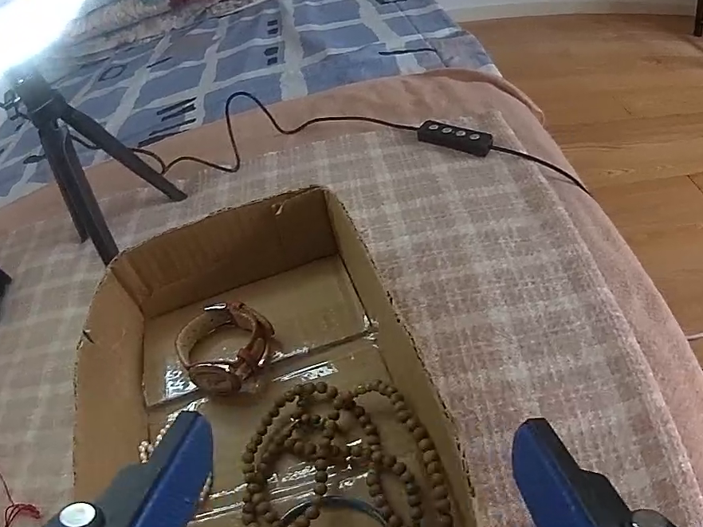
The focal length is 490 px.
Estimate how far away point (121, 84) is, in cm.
77.6
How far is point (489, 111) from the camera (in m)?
0.453
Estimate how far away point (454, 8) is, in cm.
144.7
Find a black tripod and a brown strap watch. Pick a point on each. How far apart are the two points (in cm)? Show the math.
Black tripod: at (32, 98), depth: about 29.3 cm
Brown strap watch: at (217, 379), depth: about 27.8 cm
Gap in the image plane: about 25.8 cm
Depth gap = 29.3 - 27.8 = 1.5 cm
Total distance = sqrt(gap in the image plane^2 + depth gap^2) = sqrt(25.8^2 + 1.5^2) = 25.8 cm
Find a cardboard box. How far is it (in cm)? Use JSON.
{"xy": [293, 256], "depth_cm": 34.3}
